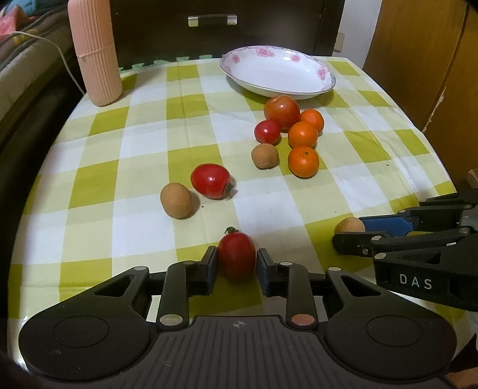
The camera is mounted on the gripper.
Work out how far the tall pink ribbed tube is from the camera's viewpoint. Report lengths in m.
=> 0.20
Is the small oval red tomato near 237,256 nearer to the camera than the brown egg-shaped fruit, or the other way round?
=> small oval red tomato
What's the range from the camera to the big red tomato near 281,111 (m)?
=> 0.23
